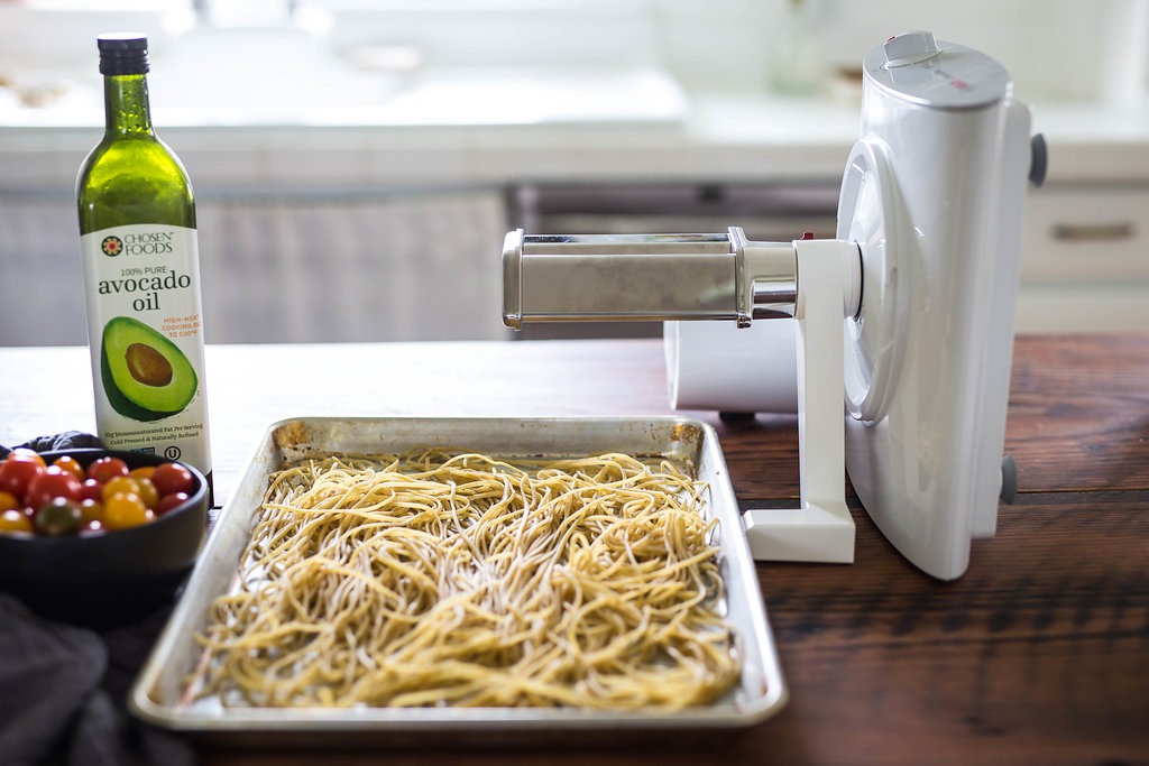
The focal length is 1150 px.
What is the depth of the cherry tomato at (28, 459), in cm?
76.5
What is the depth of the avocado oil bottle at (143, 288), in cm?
84.6
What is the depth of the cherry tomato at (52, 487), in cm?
71.8
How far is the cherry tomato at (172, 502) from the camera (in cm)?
73.9
